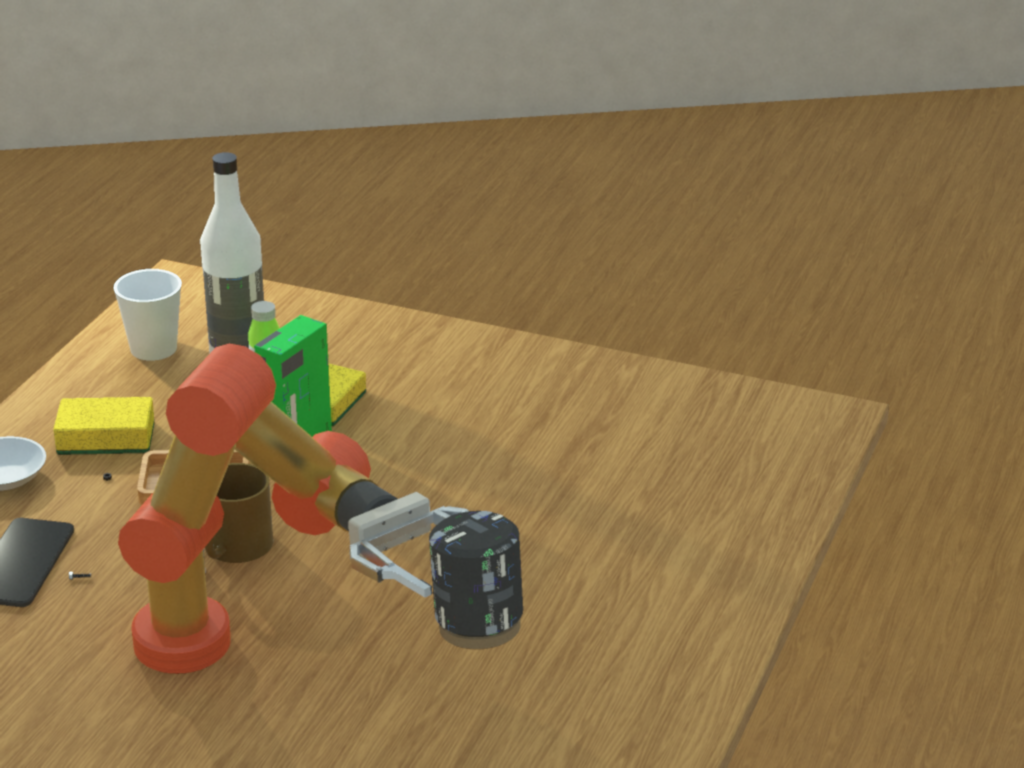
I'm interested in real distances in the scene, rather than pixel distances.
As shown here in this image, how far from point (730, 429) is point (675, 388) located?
0.117 metres

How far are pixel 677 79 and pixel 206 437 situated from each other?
3.562 metres

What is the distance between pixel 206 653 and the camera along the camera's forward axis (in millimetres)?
2368

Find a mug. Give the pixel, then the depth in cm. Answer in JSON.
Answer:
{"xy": [243, 516], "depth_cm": 251.3}

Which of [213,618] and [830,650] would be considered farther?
[830,650]

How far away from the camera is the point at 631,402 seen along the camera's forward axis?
9.335ft

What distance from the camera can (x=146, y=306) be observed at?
2875 mm

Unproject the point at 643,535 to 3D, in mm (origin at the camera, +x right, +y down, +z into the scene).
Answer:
(154, 178, 2594)

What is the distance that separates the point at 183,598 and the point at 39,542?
29.9cm

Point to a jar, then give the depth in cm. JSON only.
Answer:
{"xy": [476, 579], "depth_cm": 216.3}

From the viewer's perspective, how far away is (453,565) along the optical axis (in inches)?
85.10

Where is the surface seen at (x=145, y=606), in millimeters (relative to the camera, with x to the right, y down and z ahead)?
(-400, 243, 2417)

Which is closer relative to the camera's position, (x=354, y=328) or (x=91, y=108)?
(x=354, y=328)

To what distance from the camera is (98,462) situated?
8.932 ft

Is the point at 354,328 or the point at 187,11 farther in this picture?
the point at 187,11

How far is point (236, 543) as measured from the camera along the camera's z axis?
8.302 ft

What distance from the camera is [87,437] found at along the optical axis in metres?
2.724

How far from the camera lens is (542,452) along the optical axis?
2745 millimetres

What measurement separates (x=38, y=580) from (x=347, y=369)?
535 millimetres
